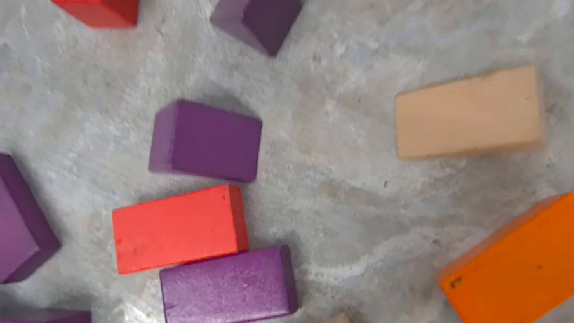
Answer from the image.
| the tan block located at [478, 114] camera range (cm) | 19.0 |
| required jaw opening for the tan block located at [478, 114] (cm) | 3.2 |
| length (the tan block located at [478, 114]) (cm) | 6.4 |
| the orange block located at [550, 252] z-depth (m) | 0.171 |
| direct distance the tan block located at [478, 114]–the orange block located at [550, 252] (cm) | 6.2 |
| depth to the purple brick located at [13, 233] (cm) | 22.5 |
